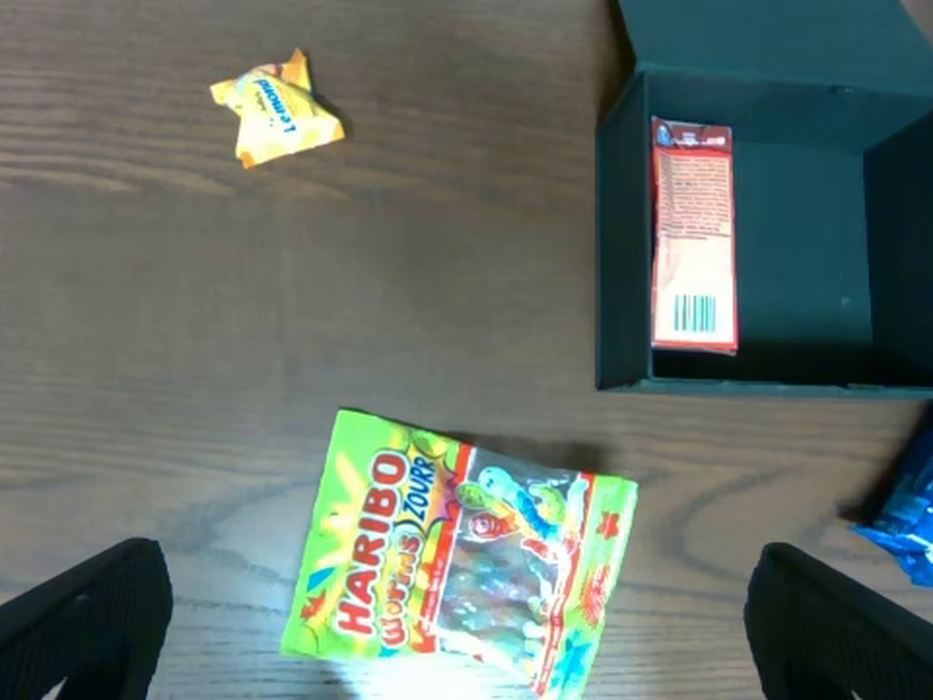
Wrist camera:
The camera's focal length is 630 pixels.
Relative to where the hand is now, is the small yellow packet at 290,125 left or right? Going by the photo, left.
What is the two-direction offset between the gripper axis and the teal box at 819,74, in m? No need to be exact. Move the gripper 0.22 meters to the right and 0.06 meters up.
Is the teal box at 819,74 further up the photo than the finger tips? Yes.
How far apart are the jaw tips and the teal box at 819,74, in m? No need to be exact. I estimate 0.40 meters.
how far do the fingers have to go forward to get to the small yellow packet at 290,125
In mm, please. 330 millimeters more.
